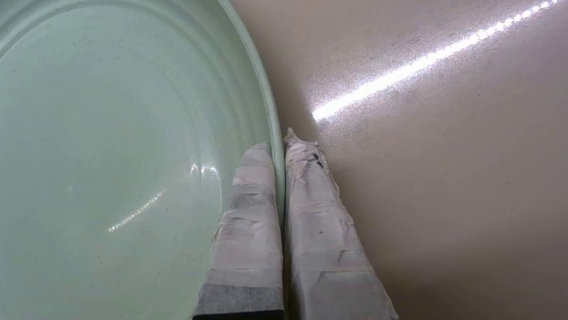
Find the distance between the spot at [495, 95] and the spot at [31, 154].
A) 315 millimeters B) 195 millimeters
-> B
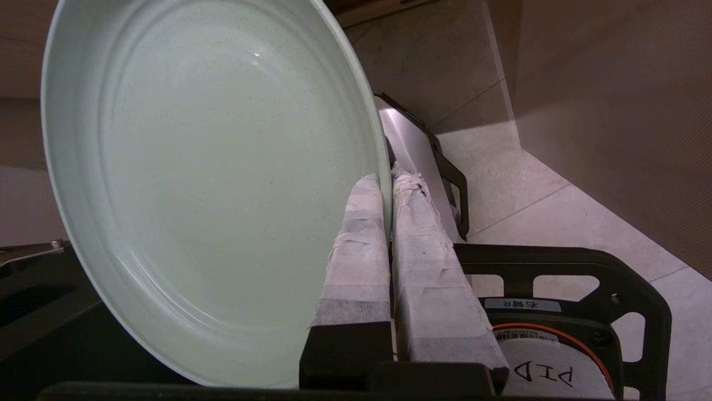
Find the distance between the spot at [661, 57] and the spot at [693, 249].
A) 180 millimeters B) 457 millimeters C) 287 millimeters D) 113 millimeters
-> D
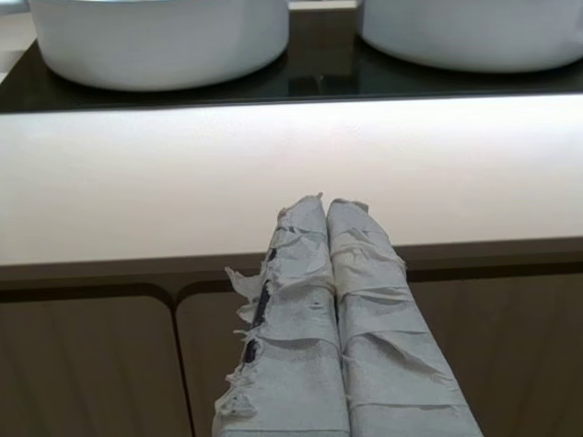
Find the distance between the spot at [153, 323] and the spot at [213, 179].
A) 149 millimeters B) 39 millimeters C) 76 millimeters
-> A
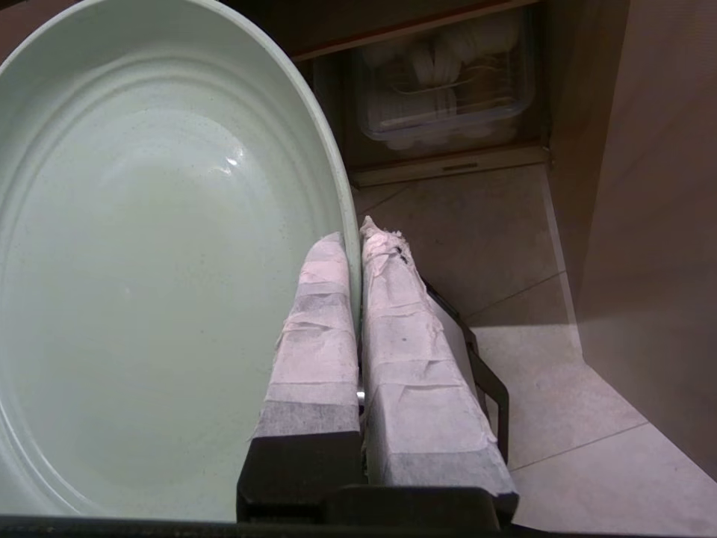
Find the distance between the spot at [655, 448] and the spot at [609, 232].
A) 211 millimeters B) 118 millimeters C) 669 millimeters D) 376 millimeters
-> C
